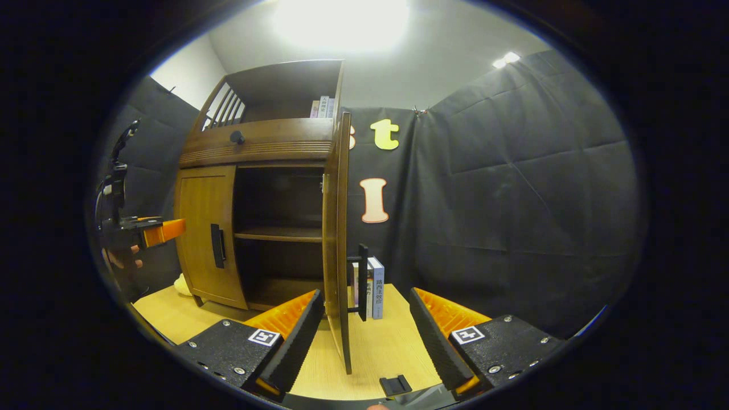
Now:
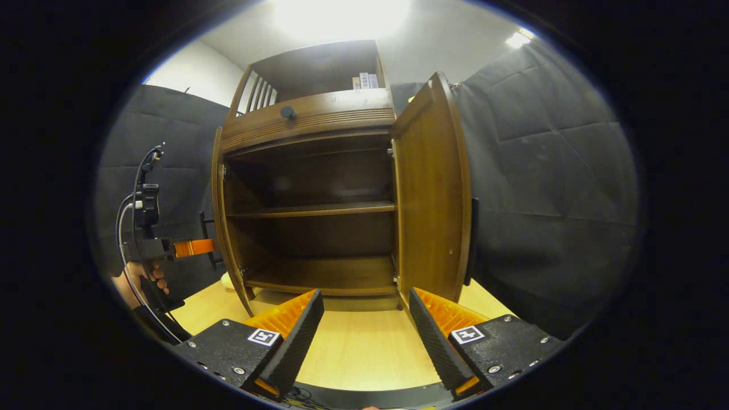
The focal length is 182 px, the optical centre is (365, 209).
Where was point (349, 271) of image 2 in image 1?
[285, 292]
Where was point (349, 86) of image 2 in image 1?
[308, 110]
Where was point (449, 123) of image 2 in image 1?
[342, 174]
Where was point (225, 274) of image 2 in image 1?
[178, 280]
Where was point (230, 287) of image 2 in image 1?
[183, 292]
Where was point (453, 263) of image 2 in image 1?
[340, 304]
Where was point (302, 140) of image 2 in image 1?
[246, 167]
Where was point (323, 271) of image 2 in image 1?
[262, 289]
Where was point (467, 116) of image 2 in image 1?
[425, 146]
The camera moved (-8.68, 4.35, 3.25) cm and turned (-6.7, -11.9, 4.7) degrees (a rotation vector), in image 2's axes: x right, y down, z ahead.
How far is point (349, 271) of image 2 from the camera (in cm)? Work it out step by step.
In image 1: (285, 292)
Lens distortion: too large to triangulate
Estimated depth ~ 63.7 cm
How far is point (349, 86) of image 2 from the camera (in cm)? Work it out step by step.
In image 1: (308, 110)
Lens distortion: too large to triangulate
Estimated depth ~ 70.4 cm
